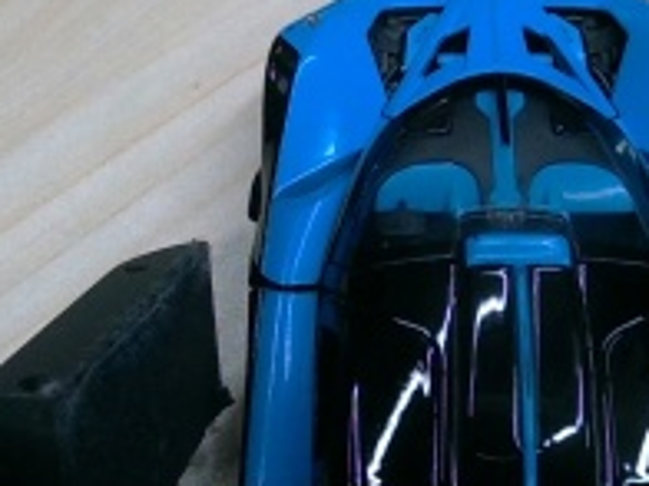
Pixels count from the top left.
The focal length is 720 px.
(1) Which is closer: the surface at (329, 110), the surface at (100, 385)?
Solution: Between the surface at (329, 110) and the surface at (100, 385), the one more in the foreground is the surface at (100, 385).
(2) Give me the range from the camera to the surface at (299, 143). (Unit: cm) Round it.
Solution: In this image, the depth of the surface at (299, 143) is roughly 9 centimeters.
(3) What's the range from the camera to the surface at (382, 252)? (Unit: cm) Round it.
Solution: The surface at (382, 252) appears at a camera distance of 8 centimeters.
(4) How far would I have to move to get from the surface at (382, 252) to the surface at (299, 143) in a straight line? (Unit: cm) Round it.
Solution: The Euclidean distance from the surface at (382, 252) to the surface at (299, 143) measures 2 centimeters.
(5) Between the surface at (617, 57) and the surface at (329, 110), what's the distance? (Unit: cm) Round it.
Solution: The direct distance between the surface at (617, 57) and the surface at (329, 110) works out to 4 centimeters.
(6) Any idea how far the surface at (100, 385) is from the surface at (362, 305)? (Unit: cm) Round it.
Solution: The Euclidean distance from the surface at (100, 385) to the surface at (362, 305) measures 3 centimeters.
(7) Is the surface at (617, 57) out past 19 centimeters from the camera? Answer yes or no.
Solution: No.
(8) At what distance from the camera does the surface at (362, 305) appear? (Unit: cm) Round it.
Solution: The scene depth at the surface at (362, 305) is 8 centimeters.
